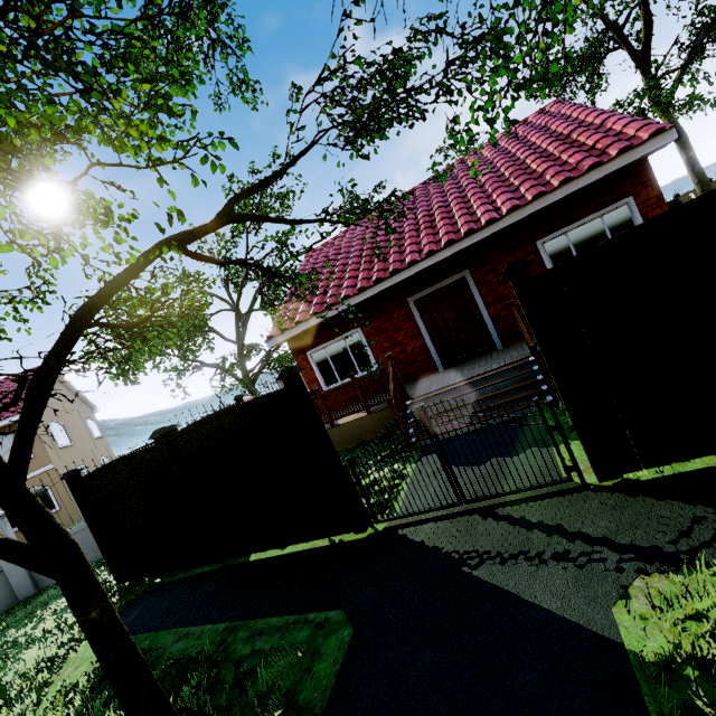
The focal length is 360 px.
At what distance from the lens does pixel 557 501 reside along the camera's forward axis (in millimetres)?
4062

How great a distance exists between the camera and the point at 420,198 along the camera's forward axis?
39.7 feet

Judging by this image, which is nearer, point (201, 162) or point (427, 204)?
point (201, 162)

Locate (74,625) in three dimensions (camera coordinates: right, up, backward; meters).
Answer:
(-5.24, -4.95, -6.62)

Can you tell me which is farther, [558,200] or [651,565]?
[558,200]

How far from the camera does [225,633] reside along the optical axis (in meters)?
4.47

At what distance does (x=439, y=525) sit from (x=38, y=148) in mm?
7543

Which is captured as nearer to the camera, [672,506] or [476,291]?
[672,506]

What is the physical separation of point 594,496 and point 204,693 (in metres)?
4.61

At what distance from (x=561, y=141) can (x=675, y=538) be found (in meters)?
9.52

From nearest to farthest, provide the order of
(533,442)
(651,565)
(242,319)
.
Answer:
(651,565) → (533,442) → (242,319)

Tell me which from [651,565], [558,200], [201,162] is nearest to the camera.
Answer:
[201,162]

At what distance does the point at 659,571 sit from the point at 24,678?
8937mm

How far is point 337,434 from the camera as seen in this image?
362 inches

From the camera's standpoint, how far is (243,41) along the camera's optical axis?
9.80 meters

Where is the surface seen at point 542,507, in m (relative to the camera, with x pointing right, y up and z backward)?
(2.10, -1.71, -4.09)

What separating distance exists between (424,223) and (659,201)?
526cm

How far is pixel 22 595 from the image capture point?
9914mm

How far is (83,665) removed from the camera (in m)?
5.38

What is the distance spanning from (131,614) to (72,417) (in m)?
22.9

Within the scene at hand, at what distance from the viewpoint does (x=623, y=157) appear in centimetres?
721

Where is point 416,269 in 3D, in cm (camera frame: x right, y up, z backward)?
(148, 225, -904)

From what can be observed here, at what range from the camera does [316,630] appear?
12.6 feet
